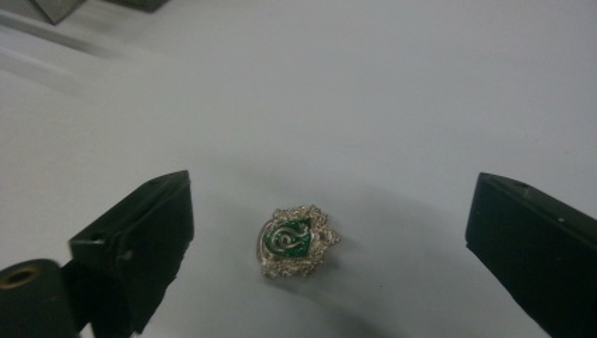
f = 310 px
1. Can you see whether pixel (52,89) or pixel (61,217) is farther from the camera?
pixel (52,89)
2. Can you see whether pixel (310,75) or pixel (390,164) is farther from the camera?
pixel (310,75)
3. Can you see whether pixel (504,259) or pixel (35,61) is farther from the camera?
pixel (35,61)
4. From the camera, how far is pixel (106,264)?
5.7 cm
